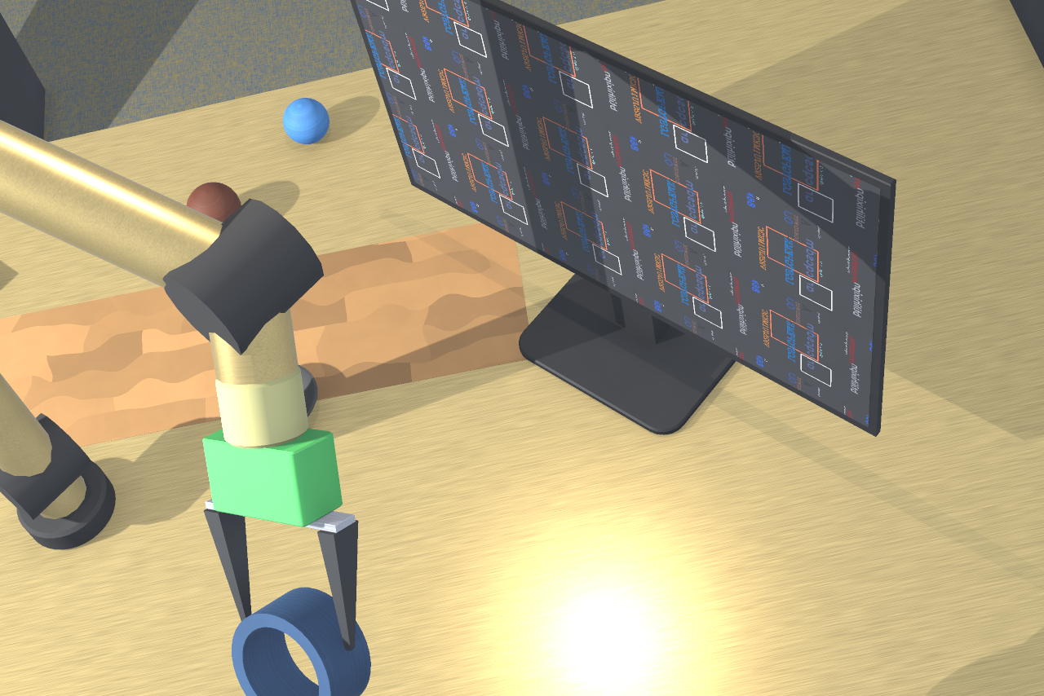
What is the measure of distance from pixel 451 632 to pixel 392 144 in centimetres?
67.4

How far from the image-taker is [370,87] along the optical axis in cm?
201.0

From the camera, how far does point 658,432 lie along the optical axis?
1.64 meters

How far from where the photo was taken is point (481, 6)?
140.1cm

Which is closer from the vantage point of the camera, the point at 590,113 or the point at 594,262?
the point at 590,113

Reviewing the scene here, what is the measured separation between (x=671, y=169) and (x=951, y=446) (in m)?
0.45

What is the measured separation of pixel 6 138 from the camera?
1.08m

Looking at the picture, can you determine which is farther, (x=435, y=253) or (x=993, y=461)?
(x=435, y=253)

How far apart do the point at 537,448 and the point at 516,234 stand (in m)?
0.24

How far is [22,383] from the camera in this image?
182.3 centimetres

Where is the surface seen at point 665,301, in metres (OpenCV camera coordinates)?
(0.148, -0.047, 1.589)

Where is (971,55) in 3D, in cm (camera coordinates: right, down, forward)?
(54.6, -35.6, 188.0)

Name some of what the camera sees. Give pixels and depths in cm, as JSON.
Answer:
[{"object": "ball", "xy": [306, 121], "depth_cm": 192.5}]

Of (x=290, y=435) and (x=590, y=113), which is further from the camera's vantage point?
(x=590, y=113)

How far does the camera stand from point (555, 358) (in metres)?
1.71

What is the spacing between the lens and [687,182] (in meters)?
1.39

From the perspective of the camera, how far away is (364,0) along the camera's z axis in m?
1.53

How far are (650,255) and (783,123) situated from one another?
41.8cm
